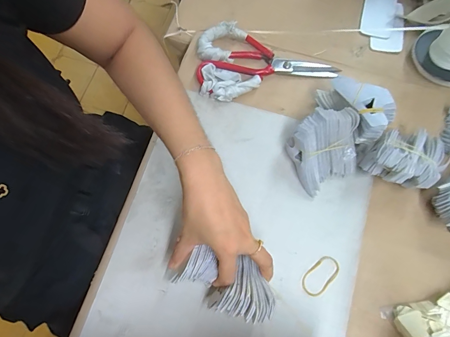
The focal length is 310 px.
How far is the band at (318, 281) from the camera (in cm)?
38.6
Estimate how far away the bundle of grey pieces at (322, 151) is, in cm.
40.3
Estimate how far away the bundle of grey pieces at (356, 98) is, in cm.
40.8
